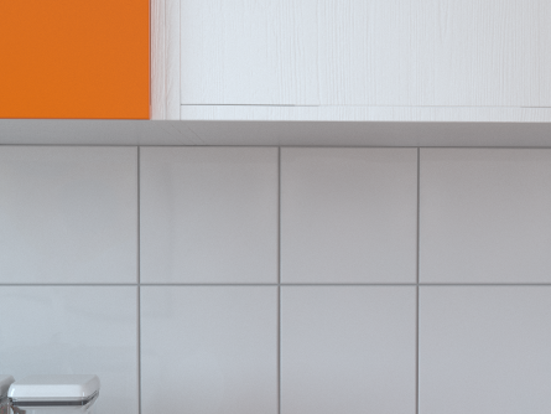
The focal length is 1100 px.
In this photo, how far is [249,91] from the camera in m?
1.13

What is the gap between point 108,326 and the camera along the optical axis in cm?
147

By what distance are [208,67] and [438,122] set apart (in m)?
0.24

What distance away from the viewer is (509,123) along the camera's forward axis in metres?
1.13

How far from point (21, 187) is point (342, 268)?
44cm

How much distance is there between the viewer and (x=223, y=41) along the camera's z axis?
1131mm

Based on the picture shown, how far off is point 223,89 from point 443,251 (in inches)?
18.6

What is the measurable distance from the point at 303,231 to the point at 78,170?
12.2 inches

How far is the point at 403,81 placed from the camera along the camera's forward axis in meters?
1.13

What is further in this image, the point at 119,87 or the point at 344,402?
the point at 344,402

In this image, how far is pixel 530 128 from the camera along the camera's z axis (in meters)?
1.19

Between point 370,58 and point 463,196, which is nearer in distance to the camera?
point 370,58

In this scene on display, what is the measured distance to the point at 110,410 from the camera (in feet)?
4.83

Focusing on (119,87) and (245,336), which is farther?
(245,336)

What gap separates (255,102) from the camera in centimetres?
113

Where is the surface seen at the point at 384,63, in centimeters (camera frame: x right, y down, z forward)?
(11, -15, 113)

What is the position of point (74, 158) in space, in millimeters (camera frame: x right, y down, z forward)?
(-265, -64, 1479)

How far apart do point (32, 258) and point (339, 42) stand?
1.88 ft

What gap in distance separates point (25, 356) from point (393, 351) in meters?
0.49

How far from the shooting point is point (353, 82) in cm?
113

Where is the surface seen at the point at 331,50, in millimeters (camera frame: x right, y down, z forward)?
(57, -159, 1128)
